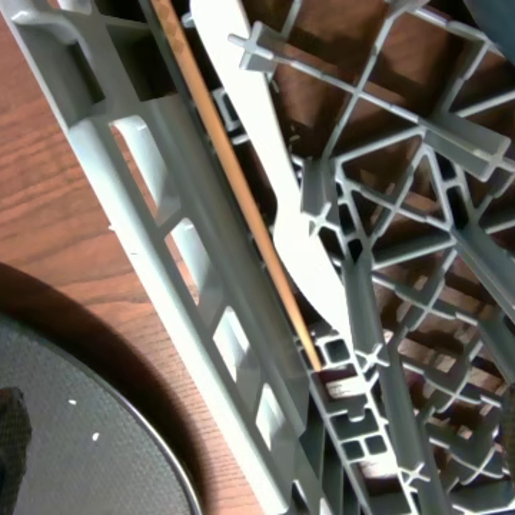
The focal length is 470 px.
> How far apart are the fingertips and the thin wooden stick at pixel (x=172, y=26)? A rough figure will do.
around 17 cm
